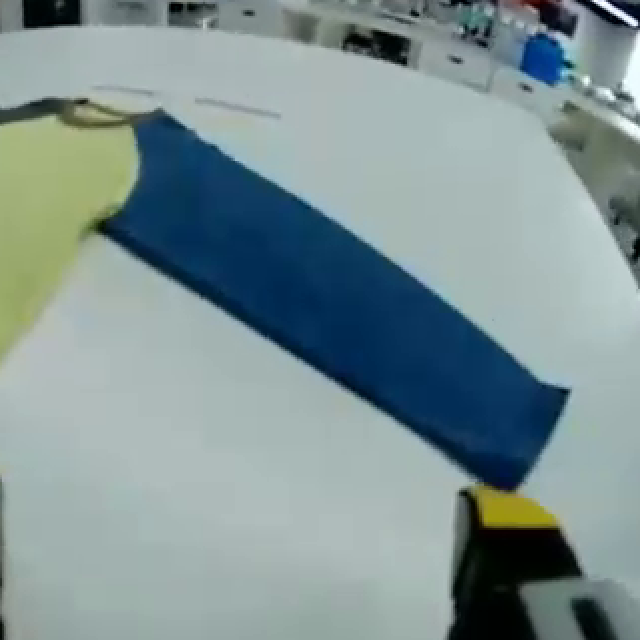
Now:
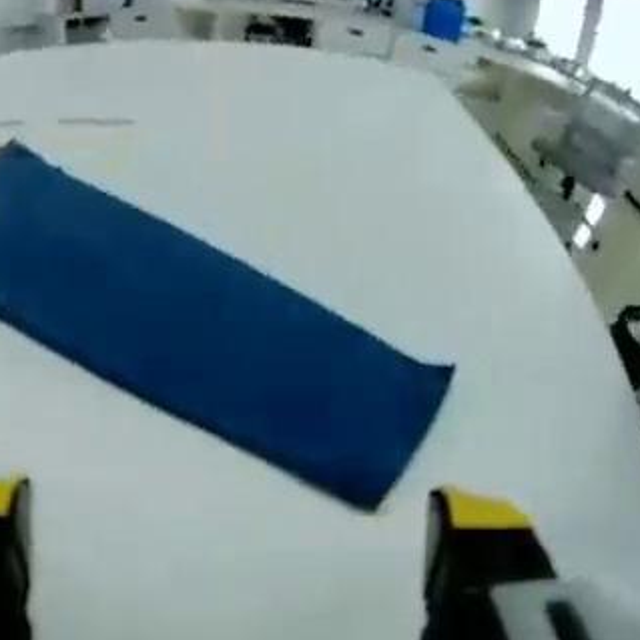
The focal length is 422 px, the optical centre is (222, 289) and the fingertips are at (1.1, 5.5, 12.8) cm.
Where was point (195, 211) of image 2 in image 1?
[350, 210]
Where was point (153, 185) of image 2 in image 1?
[297, 175]
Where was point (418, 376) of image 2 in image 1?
[538, 394]
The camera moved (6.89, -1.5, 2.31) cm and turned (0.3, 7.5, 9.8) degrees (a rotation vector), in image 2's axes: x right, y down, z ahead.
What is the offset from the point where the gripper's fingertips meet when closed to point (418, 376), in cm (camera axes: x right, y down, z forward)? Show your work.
In image 1: (538, 394)
Lens distortion: too large to triangulate
Estimated depth ≈ 19.6 cm
Right of the camera ≈ 10.0 cm
Down from the camera ≈ 4.4 cm
Offset = (right, down, depth) - fingertips = (10.0, 4.4, 19.6) - (1.1, 5.5, 12.8) = (8.9, -1.1, 6.8) cm
Between the fingers? no
